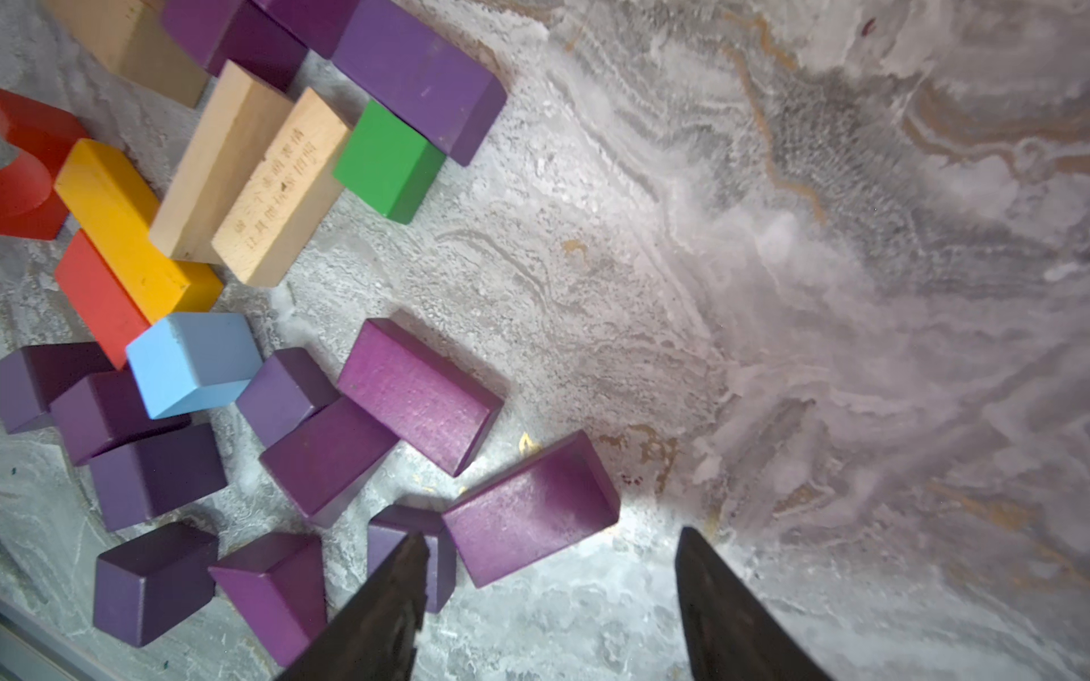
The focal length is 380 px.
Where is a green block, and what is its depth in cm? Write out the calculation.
Location: (388, 166)
Opposite edges: (361, 198), (413, 129)
Size in the image = √((413 - 361)² + (198 - 129)²) = 86 px
Physical size ≈ 3.0 cm
Depth = focal length × physical size / size in the image = 380 × 3.0 / 86 = 13.3 cm
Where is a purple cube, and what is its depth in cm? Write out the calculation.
Location: (399, 379)
Opposite edges: (353, 345), (482, 442)
Size in the image = √((482 - 353)² + (442 - 345)²) = 161 px
Physical size ≈ 6.0 cm
Depth = focal length × physical size / size in the image = 380 × 6.0 / 161 = 14.2 cm
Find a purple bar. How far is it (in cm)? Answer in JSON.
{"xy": [550, 502], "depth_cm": 13.1}
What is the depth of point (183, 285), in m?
0.165
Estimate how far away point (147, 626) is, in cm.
16.2
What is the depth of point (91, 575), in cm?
21.0
